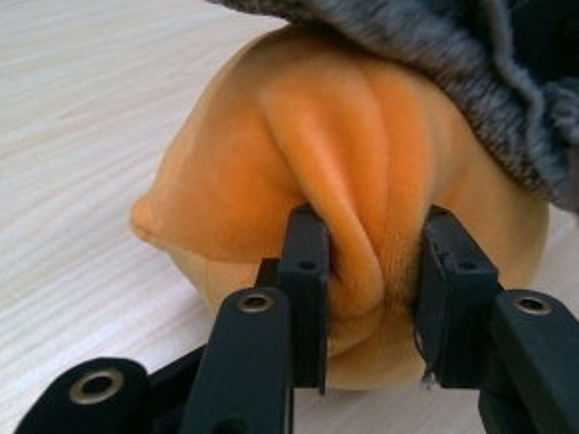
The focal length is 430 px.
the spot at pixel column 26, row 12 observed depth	35.4 cm
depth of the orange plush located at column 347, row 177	8.9 cm
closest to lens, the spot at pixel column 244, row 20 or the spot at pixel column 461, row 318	the spot at pixel column 461, row 318
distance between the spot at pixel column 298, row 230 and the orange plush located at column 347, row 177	1.5 cm
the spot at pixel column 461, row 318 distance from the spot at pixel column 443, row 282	0.7 cm
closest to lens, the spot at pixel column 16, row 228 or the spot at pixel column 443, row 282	the spot at pixel column 443, row 282
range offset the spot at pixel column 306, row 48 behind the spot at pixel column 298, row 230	2.2 cm
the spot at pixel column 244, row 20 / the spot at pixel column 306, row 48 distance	26.4 cm
